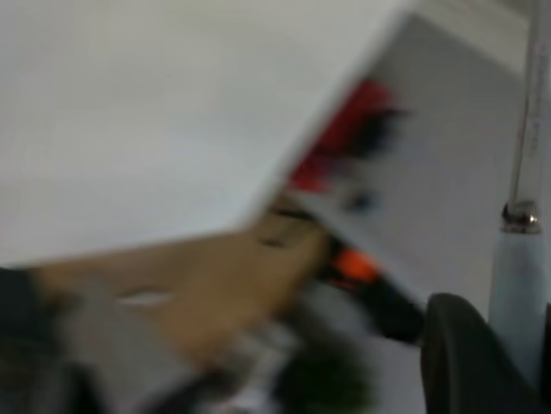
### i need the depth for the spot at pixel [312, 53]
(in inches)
25.4 inches

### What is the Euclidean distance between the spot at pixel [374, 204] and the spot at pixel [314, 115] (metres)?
1.034 metres

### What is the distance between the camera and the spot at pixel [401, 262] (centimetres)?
174.2 centimetres

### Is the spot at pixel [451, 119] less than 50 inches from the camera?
No

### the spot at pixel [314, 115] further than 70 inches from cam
No

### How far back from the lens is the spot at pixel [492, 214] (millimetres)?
1592 millimetres

